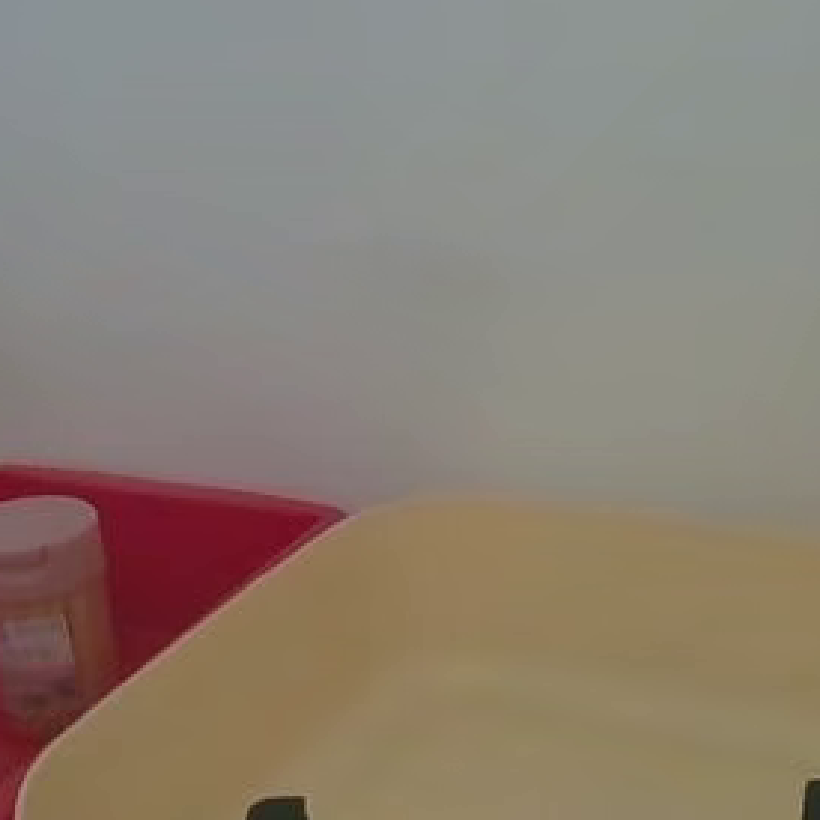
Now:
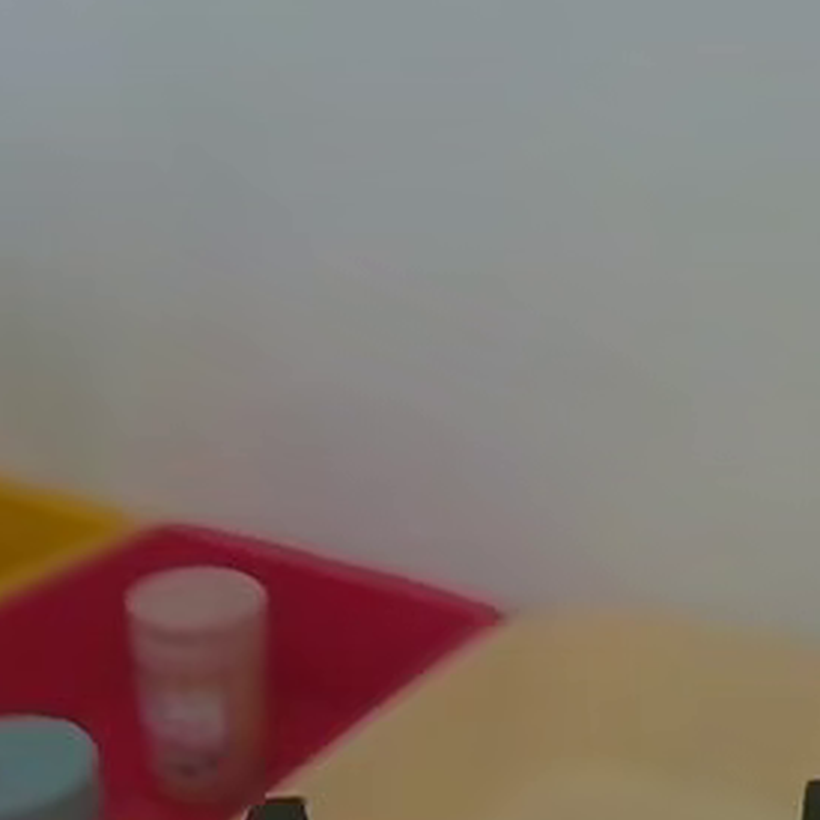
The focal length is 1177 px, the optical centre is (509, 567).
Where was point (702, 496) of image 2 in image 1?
[527, 373]
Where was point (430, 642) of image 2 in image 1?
[274, 544]
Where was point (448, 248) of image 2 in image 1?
[247, 147]
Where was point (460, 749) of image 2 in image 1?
[311, 644]
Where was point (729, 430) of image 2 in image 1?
[545, 304]
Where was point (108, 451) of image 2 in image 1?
out of view
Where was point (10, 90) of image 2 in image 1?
out of view
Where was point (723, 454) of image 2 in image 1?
[542, 329]
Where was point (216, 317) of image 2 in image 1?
[17, 244]
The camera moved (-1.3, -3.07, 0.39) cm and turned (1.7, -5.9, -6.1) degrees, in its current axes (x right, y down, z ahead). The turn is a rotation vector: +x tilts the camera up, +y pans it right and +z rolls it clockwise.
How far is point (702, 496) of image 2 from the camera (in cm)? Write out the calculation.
In image 1: (527, 373)
Lens distortion: small
Without the rotation = (527, 373) rotated by (-1.7, 5.9, 6.1) degrees = (667, 417)
Disparity in y = 417 - 496 = -79 px
Pixels from centre = 417 - 567 = -150 px
Depth = (focal length × move down - pixels from centre × move ahead) / disparity = (1177 × (-3.07) - (-150) × 0.39) / (-79) = (-3613.39 - (-58.5)) / (-79) = -3554.89 / (-79) = 45.0 cm
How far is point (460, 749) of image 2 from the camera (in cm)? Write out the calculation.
In image 1: (311, 644)
Lens distortion: small
Without the rotation = (311, 644) rotated by (-1.7, 5.9, 6.1) degrees = (425, 663)
Disparity in y = 663 - 749 = -86 px
Pixels from centre = 663 - 567 = 96 px
Depth = (focal length × move down - pixels from centre × move ahead) / disparity = (1177 × (-3.07) - 96 × 0.39) / (-86) = (-3613.39 - 37.44) / (-86) = -3650.83 / (-86) = 42.5 cm
